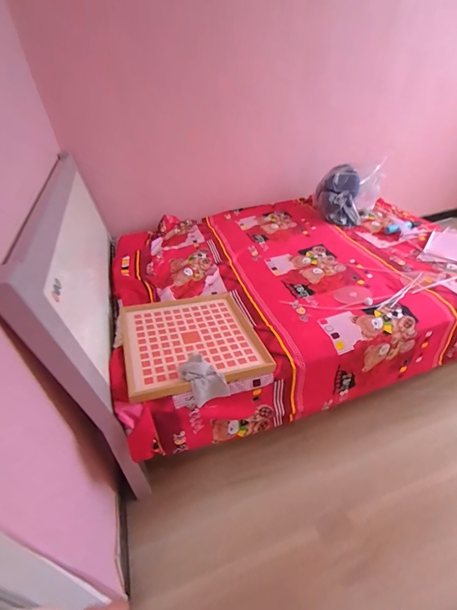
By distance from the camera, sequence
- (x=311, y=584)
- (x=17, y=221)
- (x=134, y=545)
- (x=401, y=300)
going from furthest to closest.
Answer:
(x=401, y=300) > (x=134, y=545) > (x=311, y=584) > (x=17, y=221)

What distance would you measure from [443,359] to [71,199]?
181.1cm

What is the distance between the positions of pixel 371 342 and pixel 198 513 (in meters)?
0.972

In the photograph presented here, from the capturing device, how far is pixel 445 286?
1.420 m

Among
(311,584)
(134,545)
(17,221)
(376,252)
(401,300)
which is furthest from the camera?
(376,252)

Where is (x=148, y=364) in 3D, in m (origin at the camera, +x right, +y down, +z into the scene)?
(-0.274, 0.205, 1.061)

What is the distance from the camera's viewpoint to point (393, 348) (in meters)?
1.245

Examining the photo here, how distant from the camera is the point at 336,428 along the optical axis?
58.46 inches

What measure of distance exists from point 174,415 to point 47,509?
38.6cm

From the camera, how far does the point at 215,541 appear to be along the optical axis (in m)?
1.187

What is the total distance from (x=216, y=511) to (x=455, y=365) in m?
1.536

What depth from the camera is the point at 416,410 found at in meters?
1.550

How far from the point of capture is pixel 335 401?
4.276 ft

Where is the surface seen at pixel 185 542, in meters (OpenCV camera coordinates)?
(-0.166, 0.910, 1.188)

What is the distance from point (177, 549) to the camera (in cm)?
117.1

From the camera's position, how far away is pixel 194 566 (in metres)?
1.135

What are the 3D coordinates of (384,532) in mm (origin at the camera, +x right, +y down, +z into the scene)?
(569, 830, 1130)

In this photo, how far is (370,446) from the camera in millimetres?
1391

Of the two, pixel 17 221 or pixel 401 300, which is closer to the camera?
pixel 17 221

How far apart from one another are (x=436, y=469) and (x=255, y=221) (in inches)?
65.60

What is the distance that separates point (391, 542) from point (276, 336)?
0.834 m

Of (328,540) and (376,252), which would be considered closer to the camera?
(328,540)

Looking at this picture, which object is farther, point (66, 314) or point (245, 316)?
point (245, 316)
